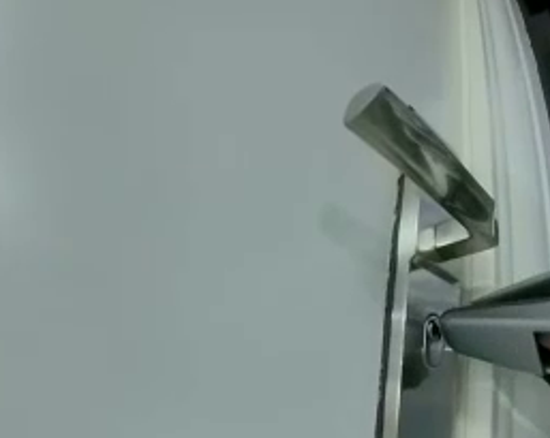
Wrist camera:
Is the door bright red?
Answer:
No, it's pale grey.
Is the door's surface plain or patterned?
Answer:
Plain and smooth.
For this image, is the spot at pixel 441,261 less than 390 mm away from the camera? (yes/no)
Answer:
yes
Estimate the distance between the camera and the spot at pixel 339,210. Measure in millimetres.
Answer:
201
which of the spot at pixel 138,379 and the point seen at 422,347 does the camera see from farther away
Answer:
point seen at 422,347
Would the spot at pixel 540,165 be farther from the viewpoint than the spot at pixel 527,58? (yes/no)
Answer:
no
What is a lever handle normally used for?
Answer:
Opening and closing a door.
